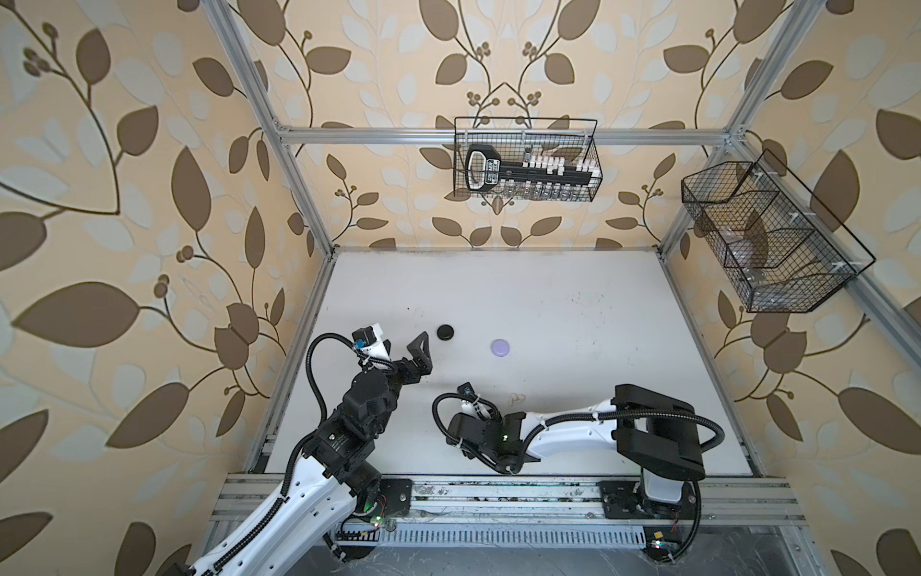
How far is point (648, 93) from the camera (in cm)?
86.3
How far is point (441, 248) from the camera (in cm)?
123.9
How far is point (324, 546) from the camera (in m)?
0.699
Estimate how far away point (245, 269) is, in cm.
85.6
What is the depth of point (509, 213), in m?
1.145
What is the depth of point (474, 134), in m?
0.917
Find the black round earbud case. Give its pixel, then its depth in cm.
(445, 332), 101.0 cm
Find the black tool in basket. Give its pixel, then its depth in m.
(485, 171), 0.852 m
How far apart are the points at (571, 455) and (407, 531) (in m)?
0.418
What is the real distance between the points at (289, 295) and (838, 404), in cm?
129.1
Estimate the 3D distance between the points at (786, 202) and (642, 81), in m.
0.416
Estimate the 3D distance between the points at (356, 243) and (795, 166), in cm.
122.0
